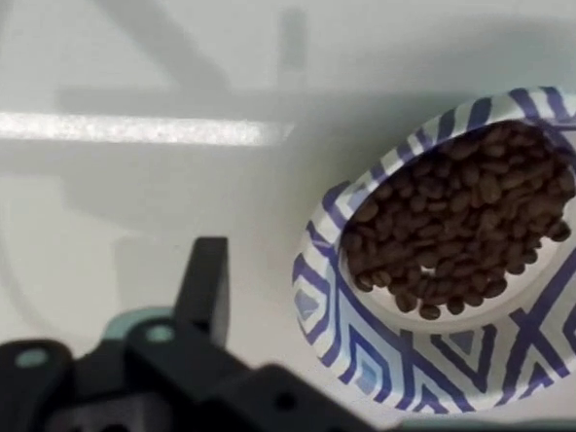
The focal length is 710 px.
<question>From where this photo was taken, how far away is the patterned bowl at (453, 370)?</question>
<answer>31.8 cm.</answer>
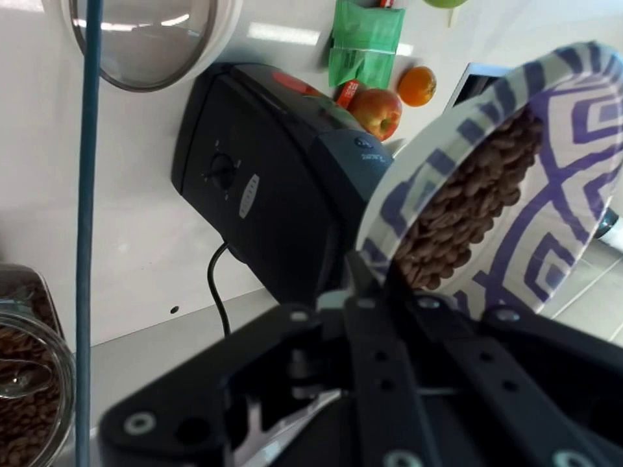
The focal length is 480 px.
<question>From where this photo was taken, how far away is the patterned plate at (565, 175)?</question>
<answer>20.4 cm.</answer>
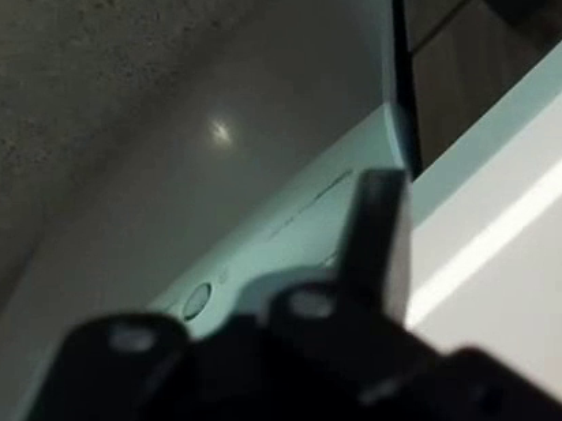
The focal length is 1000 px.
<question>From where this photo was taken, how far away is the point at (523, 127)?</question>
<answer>40.2 cm.</answer>
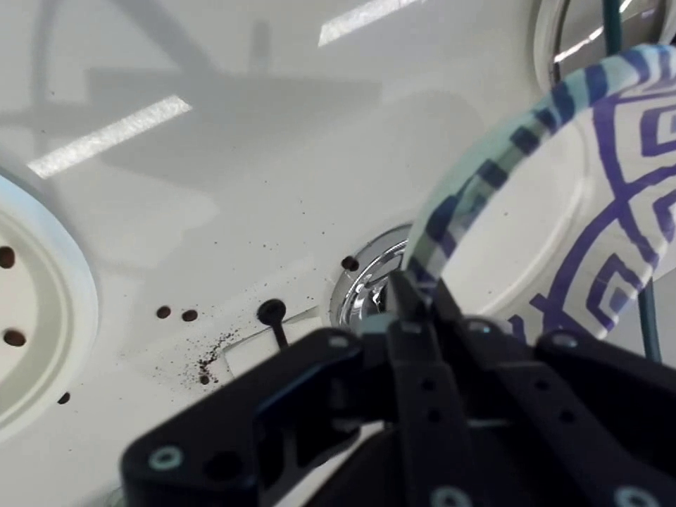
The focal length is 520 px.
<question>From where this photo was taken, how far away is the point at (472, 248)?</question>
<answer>20.6 cm.</answer>
